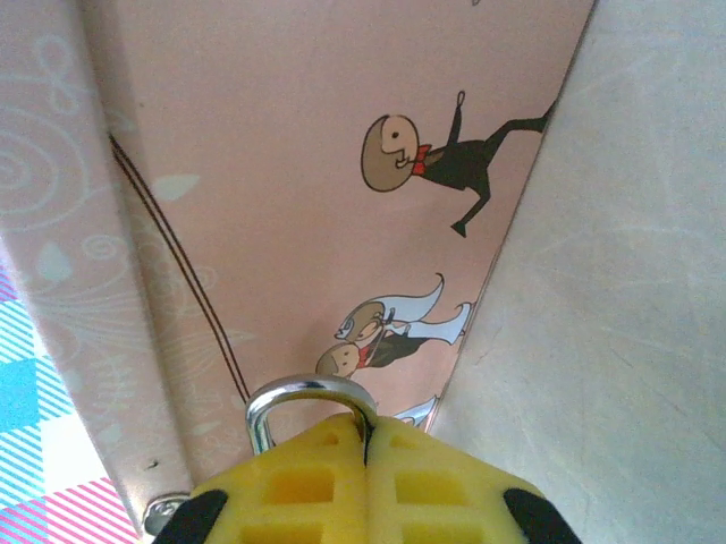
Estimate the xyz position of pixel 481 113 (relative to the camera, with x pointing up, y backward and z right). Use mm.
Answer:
(26, -73, 20)

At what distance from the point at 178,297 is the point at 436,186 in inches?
1.84

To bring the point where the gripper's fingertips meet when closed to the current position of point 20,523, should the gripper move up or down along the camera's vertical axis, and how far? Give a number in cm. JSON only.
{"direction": "down", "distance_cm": 25.6}

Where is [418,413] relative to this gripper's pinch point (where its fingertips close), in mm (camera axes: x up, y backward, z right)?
(-6, -39, 16)

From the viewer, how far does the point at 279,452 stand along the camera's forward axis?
7.5 centimetres

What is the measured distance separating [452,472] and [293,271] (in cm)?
4.1

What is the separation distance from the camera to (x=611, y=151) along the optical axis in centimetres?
7.2

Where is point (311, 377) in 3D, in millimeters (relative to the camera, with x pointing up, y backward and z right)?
(-20, -83, -9)

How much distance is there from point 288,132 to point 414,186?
0.083ft

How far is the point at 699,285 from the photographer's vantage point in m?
0.06

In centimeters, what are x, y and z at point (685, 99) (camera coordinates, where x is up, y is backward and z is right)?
(2.4, -6.1, 4.5)

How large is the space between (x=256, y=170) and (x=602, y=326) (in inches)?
2.56

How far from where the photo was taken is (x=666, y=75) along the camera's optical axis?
0.06 metres

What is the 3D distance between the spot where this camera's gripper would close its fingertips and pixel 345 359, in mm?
17

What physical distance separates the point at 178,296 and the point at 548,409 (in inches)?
3.07

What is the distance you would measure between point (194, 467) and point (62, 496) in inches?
23.33

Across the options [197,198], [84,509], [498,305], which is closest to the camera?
[197,198]

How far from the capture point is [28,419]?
560 millimetres

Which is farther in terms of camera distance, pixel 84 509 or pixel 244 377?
pixel 84 509

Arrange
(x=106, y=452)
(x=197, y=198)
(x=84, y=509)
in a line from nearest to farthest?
(x=197, y=198) → (x=106, y=452) → (x=84, y=509)

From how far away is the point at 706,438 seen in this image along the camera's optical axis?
6.6 cm

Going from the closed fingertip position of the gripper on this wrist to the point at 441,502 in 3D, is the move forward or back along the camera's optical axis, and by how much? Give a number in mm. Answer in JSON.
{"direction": "back", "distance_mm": 22}

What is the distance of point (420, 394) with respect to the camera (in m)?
0.12

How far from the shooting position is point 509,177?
8.6 cm

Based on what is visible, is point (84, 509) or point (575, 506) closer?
point (575, 506)

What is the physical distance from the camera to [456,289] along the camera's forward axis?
0.10 metres

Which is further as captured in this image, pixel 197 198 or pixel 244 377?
pixel 244 377
